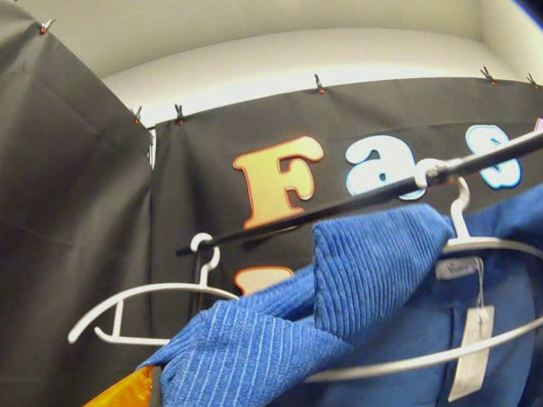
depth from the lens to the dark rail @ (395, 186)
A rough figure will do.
It's 9 inches away.
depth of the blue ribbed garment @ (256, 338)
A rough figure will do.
It's 5 inches away.
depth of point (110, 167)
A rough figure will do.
It's 32 inches away.
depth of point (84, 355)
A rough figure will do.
It's 19 inches away.
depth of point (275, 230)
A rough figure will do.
It's 15 inches away.
